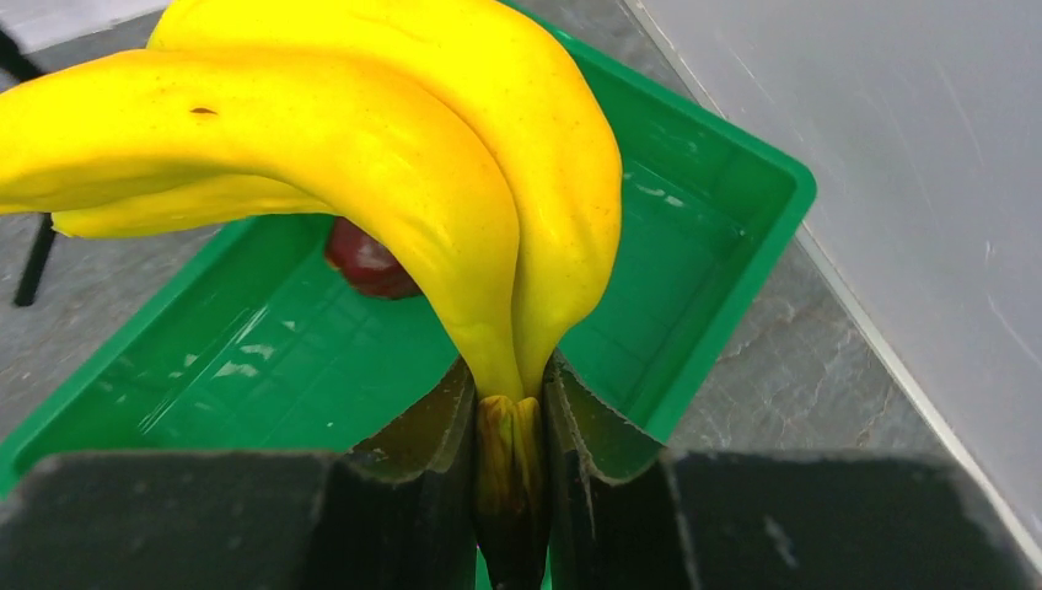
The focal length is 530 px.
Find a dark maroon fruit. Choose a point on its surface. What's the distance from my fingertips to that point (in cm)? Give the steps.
Where the fingertips would meet: pixel (512, 356), depth ≈ 15.0 cm
Dark maroon fruit: pixel (369, 261), depth ≈ 27.6 cm
Ahead = object depth − fingertip depth = 27.6 − 15.0 = 12.6 cm
Right of the fingertips ≈ -7.6 cm
Down from the fingertips ≈ -3.5 cm
Total distance = √(ahead² + right² + down²) = √(12.6² + (-7.6)² + (-3.5)²) = 15.1 cm
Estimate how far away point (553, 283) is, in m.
0.115
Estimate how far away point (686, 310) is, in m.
0.323
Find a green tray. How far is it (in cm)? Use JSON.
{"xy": [688, 234], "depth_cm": 34.1}
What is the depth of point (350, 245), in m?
0.278
